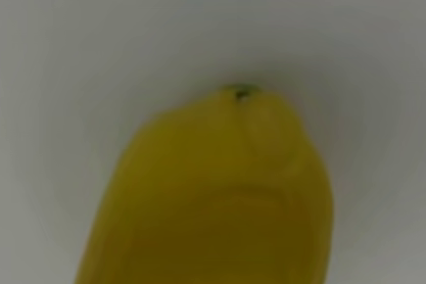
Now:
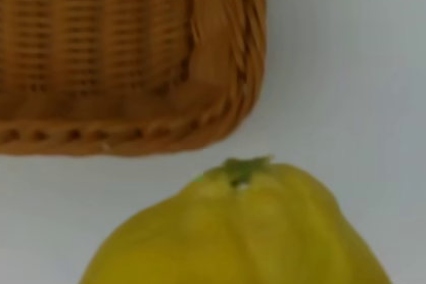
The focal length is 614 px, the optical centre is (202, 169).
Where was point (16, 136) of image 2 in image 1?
out of view
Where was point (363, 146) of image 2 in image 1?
out of view
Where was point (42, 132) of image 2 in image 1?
out of view
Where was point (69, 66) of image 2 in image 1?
out of view
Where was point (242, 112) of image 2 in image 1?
out of view
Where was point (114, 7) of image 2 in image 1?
out of view
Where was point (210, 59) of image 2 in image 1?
out of view
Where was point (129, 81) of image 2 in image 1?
out of view
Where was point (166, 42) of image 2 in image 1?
out of view
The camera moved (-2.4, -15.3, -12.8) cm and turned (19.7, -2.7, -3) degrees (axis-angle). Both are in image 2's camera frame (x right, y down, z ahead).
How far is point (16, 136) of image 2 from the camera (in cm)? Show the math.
In image 1: out of view, so can't triangulate
Estimated depth ~ 25.8 cm
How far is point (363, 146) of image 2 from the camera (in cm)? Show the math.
In image 1: out of view, so can't triangulate
Estimated depth ~ 31.9 cm
